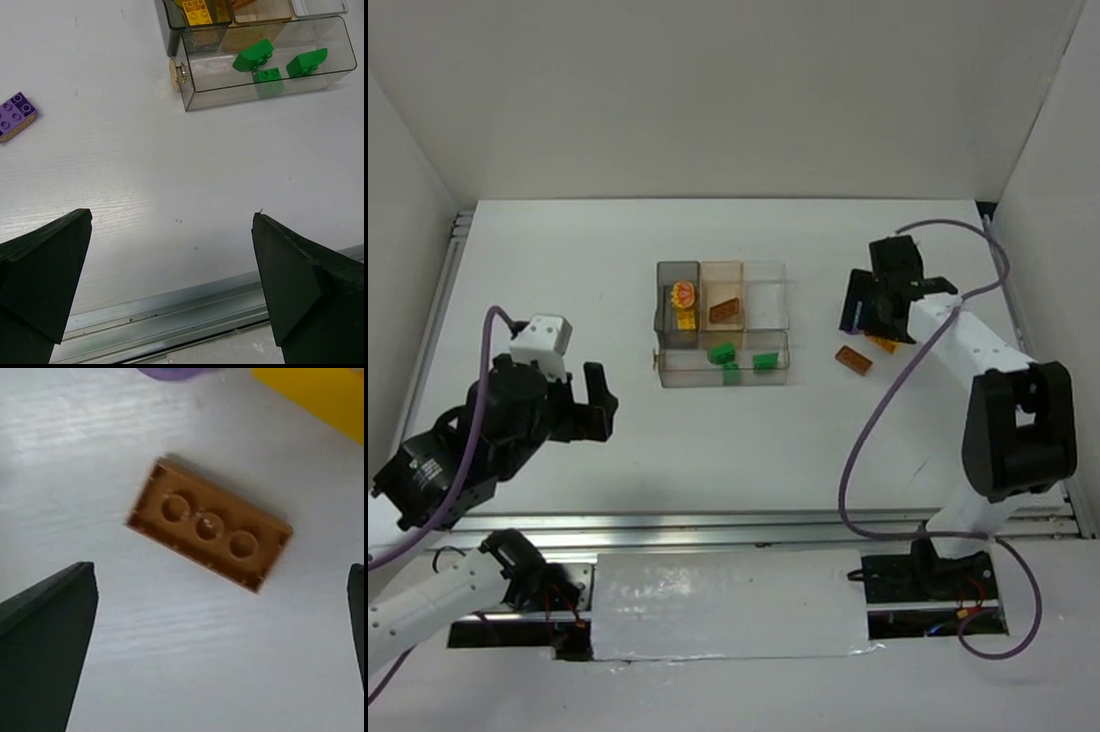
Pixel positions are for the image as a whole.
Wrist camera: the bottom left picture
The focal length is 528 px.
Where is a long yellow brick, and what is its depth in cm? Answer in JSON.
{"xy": [340, 410], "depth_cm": 18.5}
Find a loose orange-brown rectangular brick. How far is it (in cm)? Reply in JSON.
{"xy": [209, 522], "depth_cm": 22.3}
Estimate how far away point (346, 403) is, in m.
0.18
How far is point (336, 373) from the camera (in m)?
0.18
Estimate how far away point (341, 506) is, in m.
0.23
